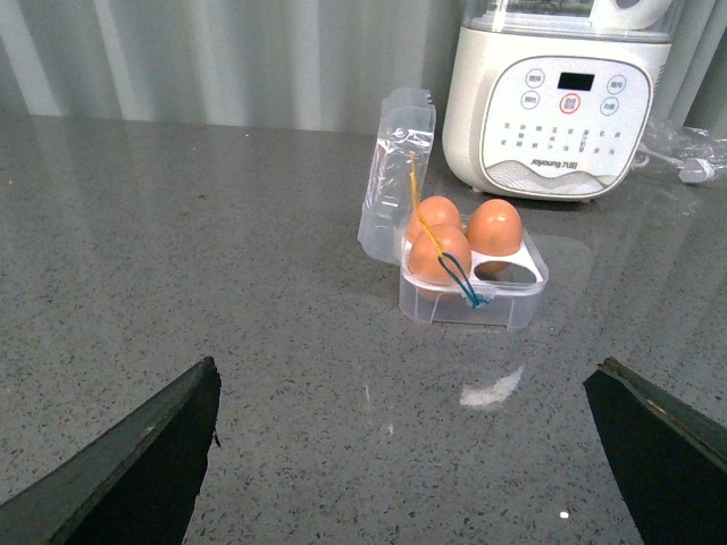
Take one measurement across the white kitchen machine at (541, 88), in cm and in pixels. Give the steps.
Physical size ≈ 19.4 cm
Endpoints: (454, 73), (650, 107)
Size in pixels = √((650 - 454)² + (107 - 73)²) = 199 px
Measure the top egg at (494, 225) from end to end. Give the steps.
Physical size ≈ 4.5 cm
Endpoints: (494, 199), (494, 256)
Size in pixels = 256 - 199 = 57 px
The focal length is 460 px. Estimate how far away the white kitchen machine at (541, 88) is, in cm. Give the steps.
Distance from the camera = focal length × physical size / size in pixels = 460 × 19.4 / 199 = 44.8 cm
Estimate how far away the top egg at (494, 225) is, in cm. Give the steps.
Distance from the camera = focal length × physical size / size in pixels = 460 × 4.5 / 57 = 36.3 cm
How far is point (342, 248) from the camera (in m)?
0.404
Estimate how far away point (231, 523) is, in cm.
19.4
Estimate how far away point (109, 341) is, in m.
0.287
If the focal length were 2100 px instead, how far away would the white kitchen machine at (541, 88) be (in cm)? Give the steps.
Distance from the camera = focal length × physical size / size in pixels = 2100 × 19.4 / 199 = 204.7 cm
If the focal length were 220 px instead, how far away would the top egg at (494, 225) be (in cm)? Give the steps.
Distance from the camera = focal length × physical size / size in pixels = 220 × 4.5 / 57 = 17.4 cm
